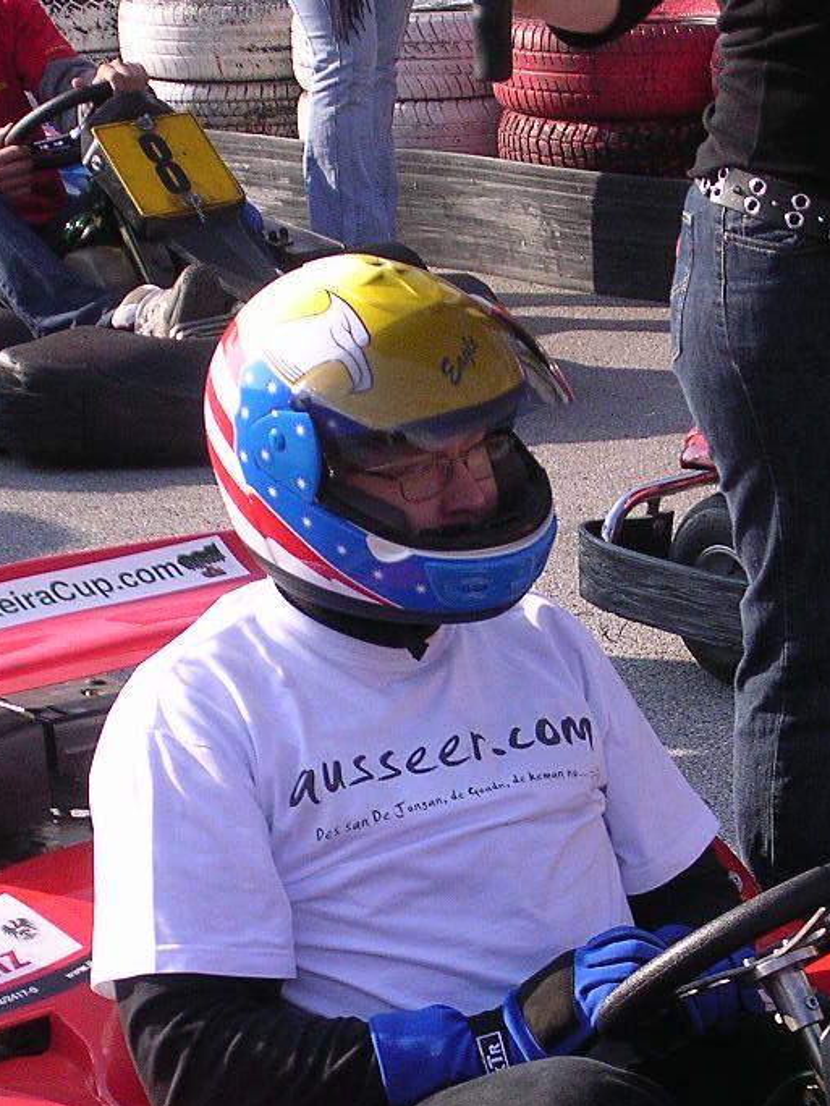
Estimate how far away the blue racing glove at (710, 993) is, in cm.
416.8
